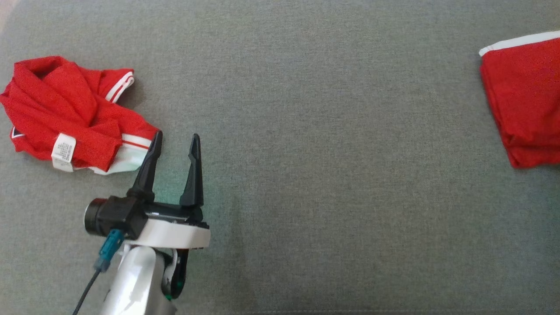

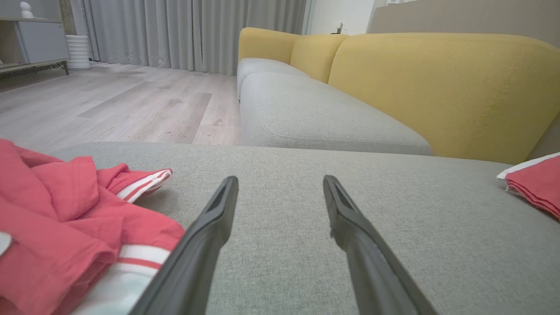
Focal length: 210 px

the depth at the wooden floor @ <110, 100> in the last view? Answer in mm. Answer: approx. 1548mm
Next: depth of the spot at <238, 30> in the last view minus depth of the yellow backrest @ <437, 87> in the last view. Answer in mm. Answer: approx. 2337mm
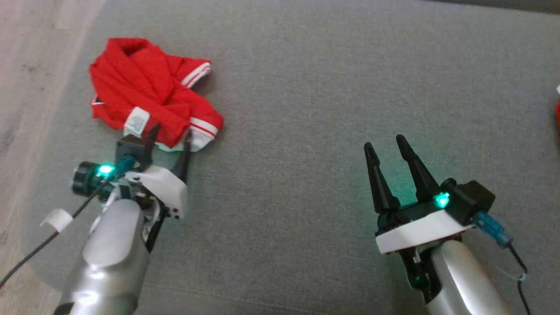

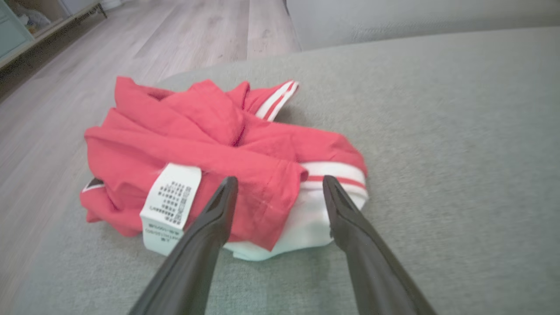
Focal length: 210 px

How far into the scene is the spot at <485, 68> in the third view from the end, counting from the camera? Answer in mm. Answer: approx. 567mm
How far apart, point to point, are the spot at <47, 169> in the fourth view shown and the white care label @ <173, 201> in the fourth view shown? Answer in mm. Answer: approx. 1071mm
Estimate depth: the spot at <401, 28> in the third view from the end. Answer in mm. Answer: approx. 1279mm
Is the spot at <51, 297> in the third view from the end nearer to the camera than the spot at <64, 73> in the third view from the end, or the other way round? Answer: the spot at <51, 297> in the third view from the end
